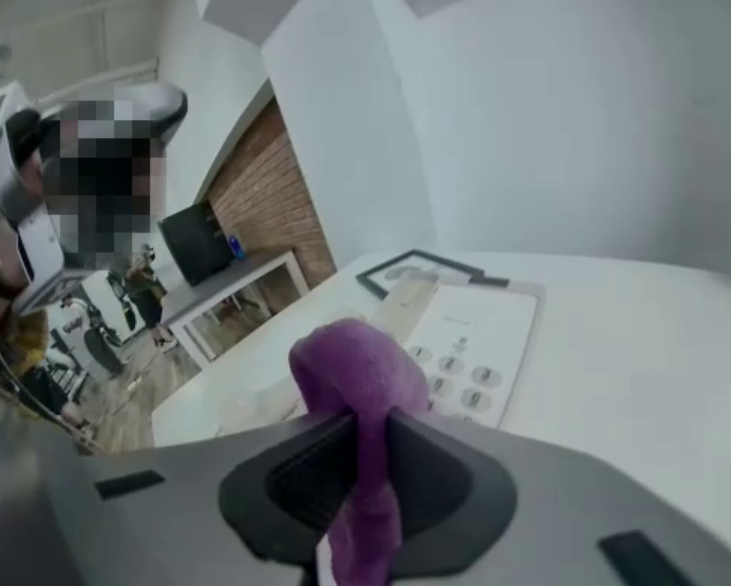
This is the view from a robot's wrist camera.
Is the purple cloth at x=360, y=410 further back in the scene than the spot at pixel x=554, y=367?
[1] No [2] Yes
[1]
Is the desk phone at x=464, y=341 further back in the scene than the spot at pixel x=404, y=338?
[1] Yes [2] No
[2]
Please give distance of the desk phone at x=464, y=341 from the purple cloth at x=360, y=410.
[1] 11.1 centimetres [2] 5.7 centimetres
[1]
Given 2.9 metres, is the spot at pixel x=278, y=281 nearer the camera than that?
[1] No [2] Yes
[2]
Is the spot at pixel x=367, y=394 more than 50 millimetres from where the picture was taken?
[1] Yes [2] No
[1]
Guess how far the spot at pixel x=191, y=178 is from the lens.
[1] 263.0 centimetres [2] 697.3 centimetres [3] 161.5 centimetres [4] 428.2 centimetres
[3]
